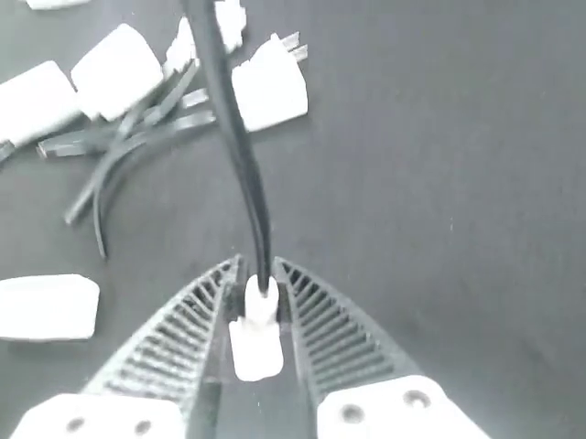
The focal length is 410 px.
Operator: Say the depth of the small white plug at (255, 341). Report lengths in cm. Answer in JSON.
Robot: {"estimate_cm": 13.0}
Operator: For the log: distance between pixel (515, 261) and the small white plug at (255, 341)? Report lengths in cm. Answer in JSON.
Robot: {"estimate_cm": 16.0}
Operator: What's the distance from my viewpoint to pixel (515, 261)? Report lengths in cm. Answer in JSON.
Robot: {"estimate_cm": 22.2}
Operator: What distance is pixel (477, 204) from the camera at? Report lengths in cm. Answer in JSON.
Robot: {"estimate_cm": 23.4}
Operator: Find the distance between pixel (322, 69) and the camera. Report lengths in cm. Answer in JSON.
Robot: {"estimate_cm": 27.2}
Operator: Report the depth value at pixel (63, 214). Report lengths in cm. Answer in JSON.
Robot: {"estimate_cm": 24.3}
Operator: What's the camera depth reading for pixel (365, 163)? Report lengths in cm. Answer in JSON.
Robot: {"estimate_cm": 24.6}
